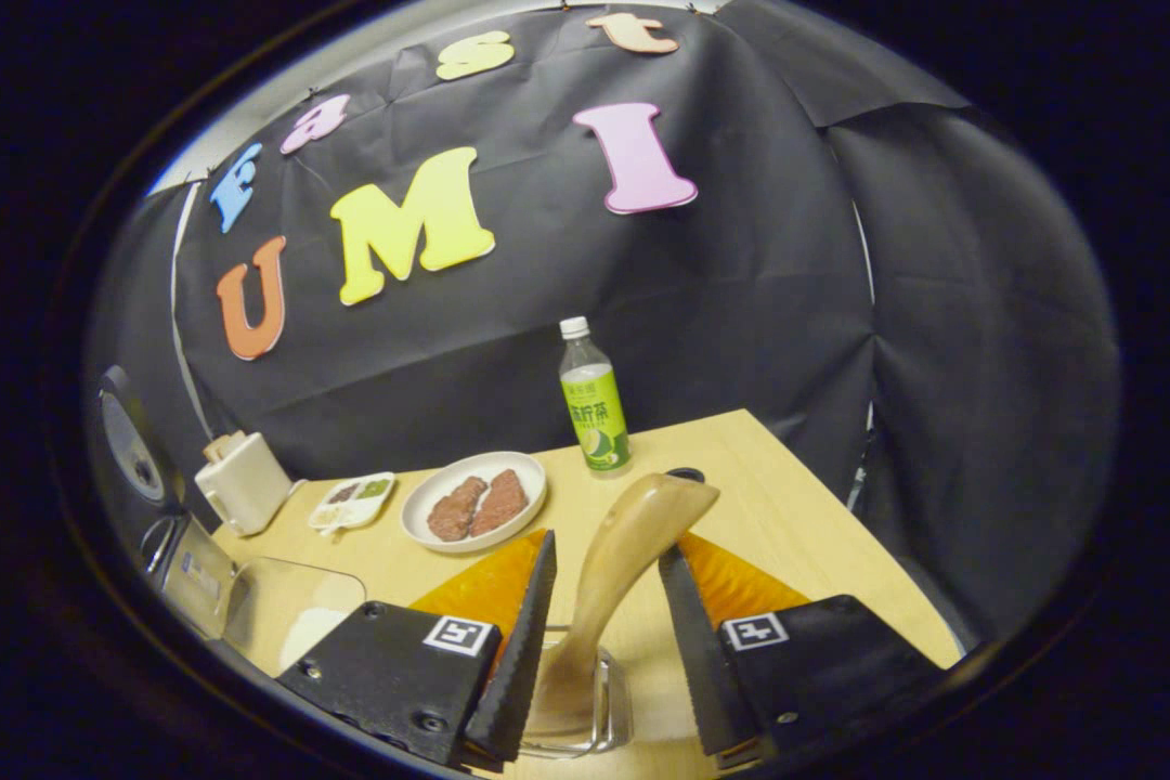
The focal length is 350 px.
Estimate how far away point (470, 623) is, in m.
0.065
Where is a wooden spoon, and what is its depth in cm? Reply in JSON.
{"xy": [615, 563], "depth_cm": 10.1}
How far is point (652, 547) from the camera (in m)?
0.103
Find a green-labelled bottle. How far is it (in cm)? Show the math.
Location: (593, 399)
Edge pixels: (565, 399), (617, 388)
Size in pixels = √((617 − 565)² + (399 − 388)²) = 53 px
True size ≈ 5.8 cm
Distance from the camera = focal length × true size / size in pixels = 350 × 5.8 / 53 = 38.3 cm
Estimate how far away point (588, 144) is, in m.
0.443
